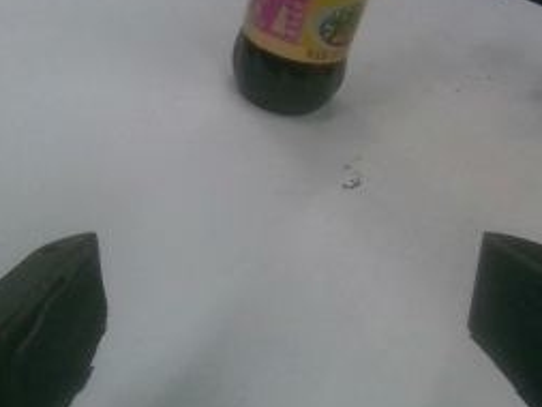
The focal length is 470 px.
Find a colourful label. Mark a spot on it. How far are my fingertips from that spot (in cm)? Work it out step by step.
Where the fingertips would meet: at (281, 260), depth ≈ 11.4 cm
Colourful label: at (307, 5), depth ≈ 21.9 cm
Forward = object depth - fingertip depth = 21.9 - 11.4 = 10.5 cm
Right of the fingertips ≈ 2.1 cm
Down from the fingertips ≈ -11.3 cm
Total distance = sqrt(forward^2 + right^2 + down^2) = sqrt(10.5^2 + 2.1^2 + (-11.3)^2) = 15.6 cm
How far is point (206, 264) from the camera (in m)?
0.190
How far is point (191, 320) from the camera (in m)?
0.172
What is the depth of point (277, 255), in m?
0.200
